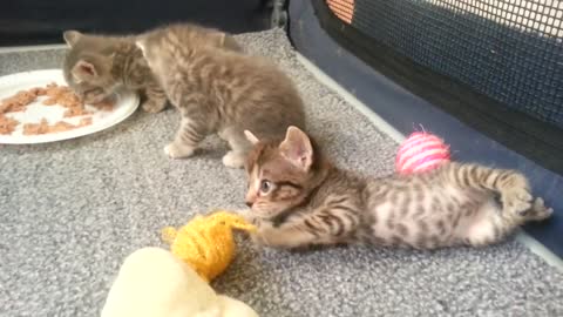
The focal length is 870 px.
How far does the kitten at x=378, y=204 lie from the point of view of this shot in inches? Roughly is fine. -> 26 in
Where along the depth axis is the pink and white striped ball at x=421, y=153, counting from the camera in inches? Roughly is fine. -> 28 in
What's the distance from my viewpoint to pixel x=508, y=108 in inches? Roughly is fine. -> 26 in
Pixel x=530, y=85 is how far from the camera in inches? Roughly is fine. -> 25 in
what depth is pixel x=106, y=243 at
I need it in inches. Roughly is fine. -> 26 in
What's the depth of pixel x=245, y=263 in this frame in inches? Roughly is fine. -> 26 in
